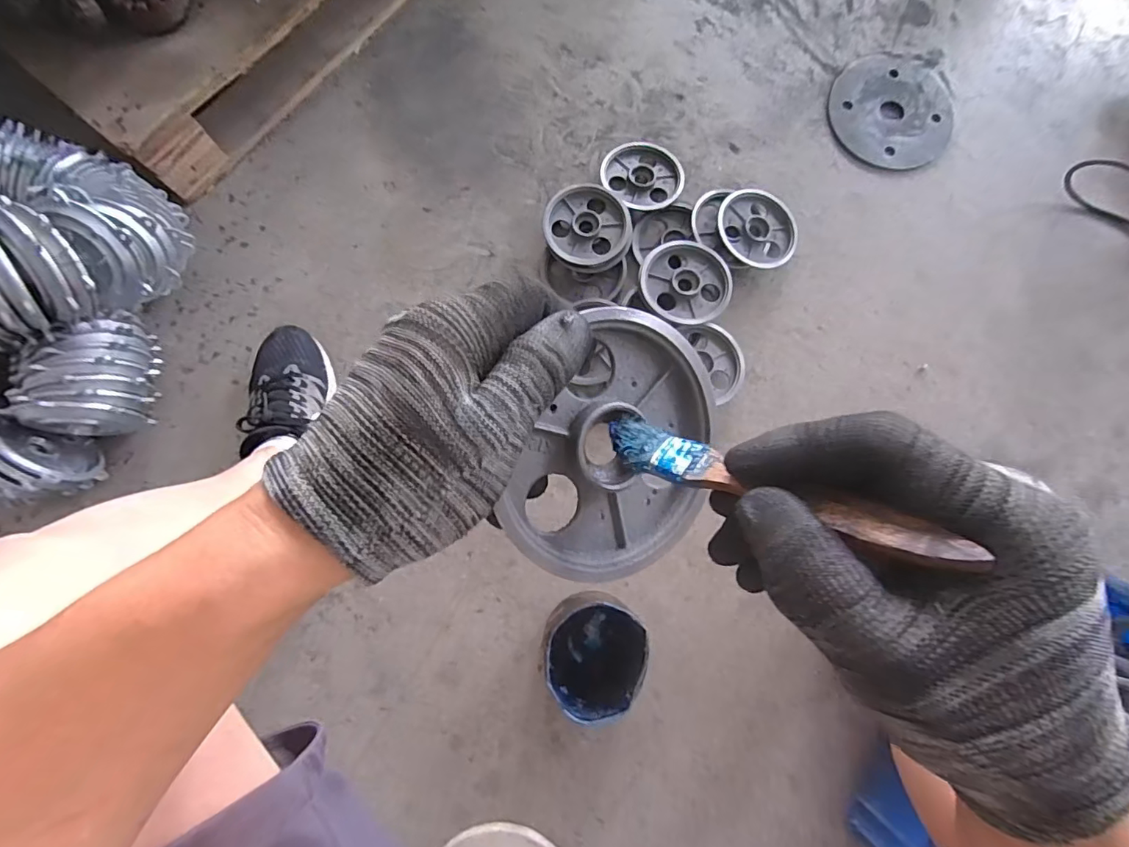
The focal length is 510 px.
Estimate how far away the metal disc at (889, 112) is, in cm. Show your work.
Edge pixels: (826, 111), (954, 111)
Physical size across the view ≈ 20.4 cm
Apparent size = 954 − 826 = 128 px
Distance from the camera = focal length × physical size / apparent size = 510 × 20.4 / 128 = 81.3 cm
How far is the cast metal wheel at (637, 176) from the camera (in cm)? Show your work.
Edge pixels: (599, 176), (684, 176)
Physical size across the view ≈ 12.9 cm
Apparent size = 684 − 599 = 85 px
Distance from the camera = focal length × physical size / apparent size = 510 × 12.9 / 85 = 77.4 cm
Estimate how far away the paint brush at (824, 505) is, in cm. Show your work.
Edge pixels: (609, 434), (986, 570)
Physical size across the view ≈ 14.7 cm
Apparent size = √((986 − 609)² + (570 − 434)²) = 401 px
Distance from the camera = focal length × physical size / apparent size = 510 × 14.7 / 401 = 18.7 cm
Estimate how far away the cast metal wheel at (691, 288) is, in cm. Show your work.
Edge pixels: (637, 282), (733, 282)
Physical size across the view ≈ 13.3 cm
Apparent size = 733 − 637 = 96 px
Distance from the camera = focal length × physical size / apparent size = 510 × 13.3 / 96 = 70.7 cm
